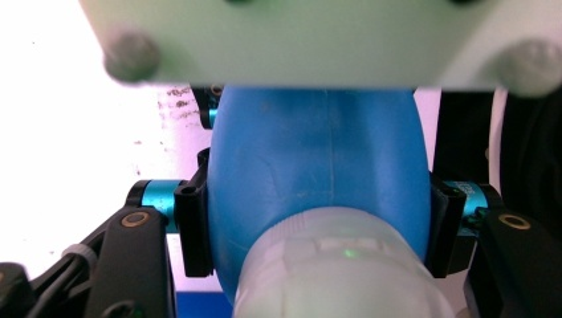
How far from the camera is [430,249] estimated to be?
87 millimetres

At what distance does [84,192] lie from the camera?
30.0cm

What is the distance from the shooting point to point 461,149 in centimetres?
36.9

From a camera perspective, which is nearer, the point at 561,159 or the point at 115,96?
the point at 115,96

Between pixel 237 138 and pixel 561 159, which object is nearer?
pixel 237 138

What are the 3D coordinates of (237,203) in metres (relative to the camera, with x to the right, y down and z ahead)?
(-0.012, 0.012, 0.077)

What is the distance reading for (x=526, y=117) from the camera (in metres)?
0.31

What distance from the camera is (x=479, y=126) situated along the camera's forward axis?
1.166ft

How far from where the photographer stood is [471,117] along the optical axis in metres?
0.35

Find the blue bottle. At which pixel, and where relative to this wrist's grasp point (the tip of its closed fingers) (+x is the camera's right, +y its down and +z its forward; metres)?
(318, 164), offset (0.000, -0.006, -0.039)

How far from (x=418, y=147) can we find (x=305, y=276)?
2.08 inches

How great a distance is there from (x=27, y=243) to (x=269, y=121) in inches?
15.13

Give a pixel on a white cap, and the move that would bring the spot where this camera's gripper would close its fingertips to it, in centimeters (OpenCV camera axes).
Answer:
(345,272), offset (0.2, 1.3, -6.1)

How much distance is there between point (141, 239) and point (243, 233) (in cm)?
2.4

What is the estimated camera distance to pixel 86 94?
27.0 centimetres

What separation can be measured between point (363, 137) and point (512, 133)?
35.0cm

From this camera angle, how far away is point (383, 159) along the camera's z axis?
7.7 cm

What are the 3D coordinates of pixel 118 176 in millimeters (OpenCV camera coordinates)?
(-167, 18, 293)

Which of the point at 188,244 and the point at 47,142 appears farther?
the point at 47,142
